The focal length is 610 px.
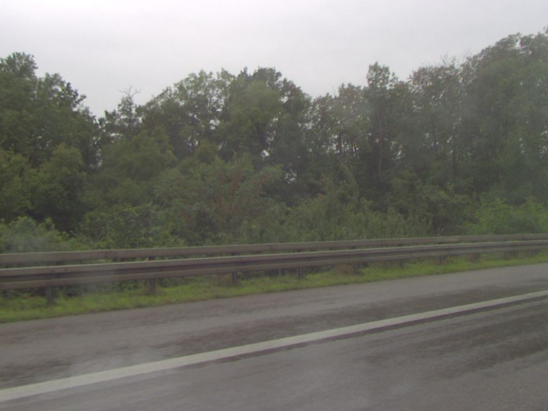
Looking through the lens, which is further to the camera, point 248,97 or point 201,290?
point 248,97

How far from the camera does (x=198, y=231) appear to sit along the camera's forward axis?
57.6ft

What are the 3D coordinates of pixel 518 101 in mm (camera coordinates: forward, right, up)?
(64530, 24450, 10136)

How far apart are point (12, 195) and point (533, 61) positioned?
1959 inches

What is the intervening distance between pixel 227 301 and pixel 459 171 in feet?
196

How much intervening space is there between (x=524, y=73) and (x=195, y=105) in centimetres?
3793

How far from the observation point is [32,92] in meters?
61.7

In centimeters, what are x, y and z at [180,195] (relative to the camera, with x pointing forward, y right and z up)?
(1946, -305, 31)

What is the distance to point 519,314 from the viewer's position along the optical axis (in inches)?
374

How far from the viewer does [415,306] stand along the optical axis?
1005cm

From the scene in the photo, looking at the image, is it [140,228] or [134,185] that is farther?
[134,185]

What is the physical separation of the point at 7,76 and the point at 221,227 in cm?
5469

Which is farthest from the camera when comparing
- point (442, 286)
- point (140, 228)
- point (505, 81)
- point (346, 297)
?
point (505, 81)

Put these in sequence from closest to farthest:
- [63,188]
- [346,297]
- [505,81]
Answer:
[346,297] < [63,188] < [505,81]

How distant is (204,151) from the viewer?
47.6 metres

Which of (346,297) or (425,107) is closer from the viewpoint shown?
(346,297)

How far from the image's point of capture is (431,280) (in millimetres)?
14242

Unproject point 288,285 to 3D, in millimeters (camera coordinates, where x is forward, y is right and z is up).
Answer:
(12311, 250, -1539)

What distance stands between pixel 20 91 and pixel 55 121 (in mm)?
4769

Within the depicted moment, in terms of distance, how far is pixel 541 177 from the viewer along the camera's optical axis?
6058 centimetres

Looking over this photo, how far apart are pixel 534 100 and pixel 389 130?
20624mm

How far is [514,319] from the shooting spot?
8.91 m

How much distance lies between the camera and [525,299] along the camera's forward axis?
36.2ft
